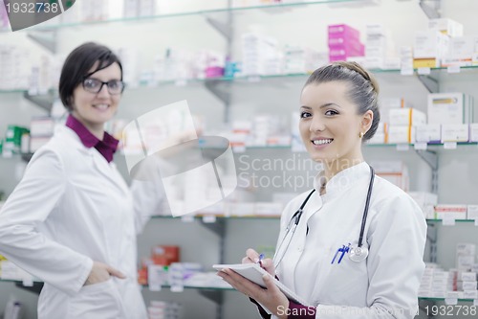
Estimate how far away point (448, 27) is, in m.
3.96
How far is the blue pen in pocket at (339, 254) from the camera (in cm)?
214.8
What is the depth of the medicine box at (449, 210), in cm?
382.8
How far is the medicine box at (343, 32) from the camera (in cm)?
410.2
